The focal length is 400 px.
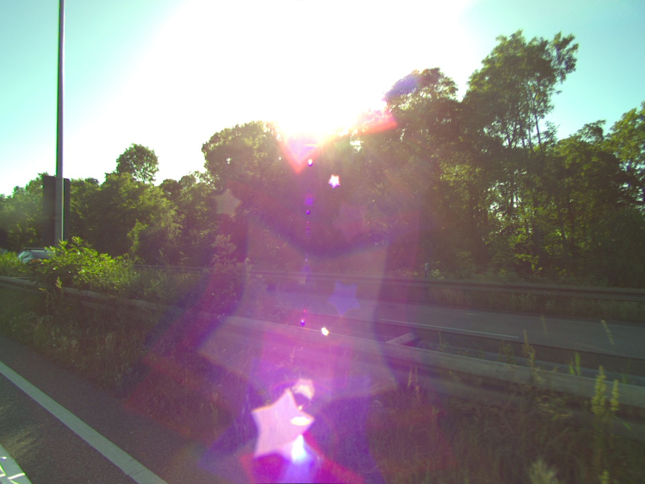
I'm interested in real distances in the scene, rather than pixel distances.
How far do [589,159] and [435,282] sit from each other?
40333mm

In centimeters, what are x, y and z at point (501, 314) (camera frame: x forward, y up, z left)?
(1111, -189, -482)

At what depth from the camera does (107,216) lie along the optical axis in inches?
1509

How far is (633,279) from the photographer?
12.5 meters

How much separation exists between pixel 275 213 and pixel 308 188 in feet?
11.6

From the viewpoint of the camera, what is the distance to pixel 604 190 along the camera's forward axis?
164 feet

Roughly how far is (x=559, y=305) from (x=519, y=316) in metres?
1.27

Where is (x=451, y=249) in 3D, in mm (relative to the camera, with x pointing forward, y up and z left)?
(29554, -500, -9276)

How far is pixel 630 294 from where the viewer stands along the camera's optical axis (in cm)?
1032

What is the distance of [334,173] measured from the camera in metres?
21.4

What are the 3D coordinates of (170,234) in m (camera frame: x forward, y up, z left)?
(34.44, 0.60, 13.28)

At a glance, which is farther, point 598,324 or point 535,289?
point 535,289

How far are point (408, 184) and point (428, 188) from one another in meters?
5.34

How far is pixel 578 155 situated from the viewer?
148ft

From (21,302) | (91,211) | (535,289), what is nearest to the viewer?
(21,302)

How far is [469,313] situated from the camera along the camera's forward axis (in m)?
11.1

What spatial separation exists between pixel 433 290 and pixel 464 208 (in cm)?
1608

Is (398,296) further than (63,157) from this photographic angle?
Yes

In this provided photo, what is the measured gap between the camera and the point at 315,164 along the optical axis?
18.8 metres

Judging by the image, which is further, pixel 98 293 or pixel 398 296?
pixel 398 296

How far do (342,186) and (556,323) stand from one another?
13587 mm

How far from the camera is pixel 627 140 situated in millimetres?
40426

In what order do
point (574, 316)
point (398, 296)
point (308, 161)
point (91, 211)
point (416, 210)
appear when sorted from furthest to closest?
point (91, 211) > point (416, 210) > point (308, 161) > point (398, 296) > point (574, 316)
